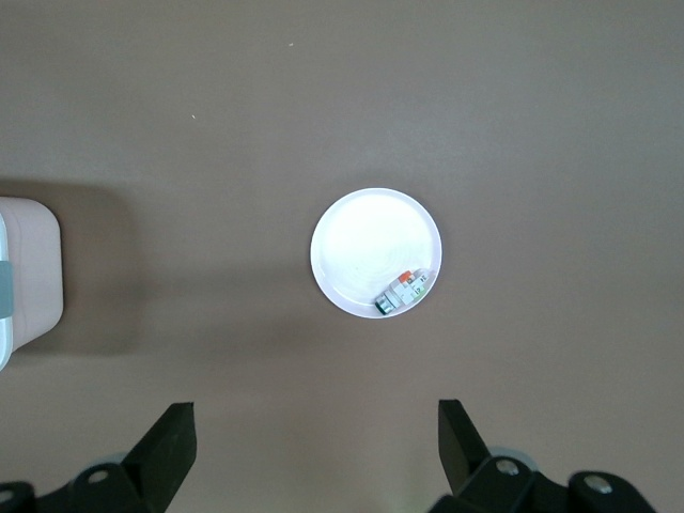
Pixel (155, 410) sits 633 millimeters from the camera.
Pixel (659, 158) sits 579 millimeters from the camera.
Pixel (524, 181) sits 584 millimeters from the camera.
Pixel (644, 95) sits 568 millimeters from the camera.
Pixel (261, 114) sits 574 millimeters from the camera.
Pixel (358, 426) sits 635 millimeters from the camera.
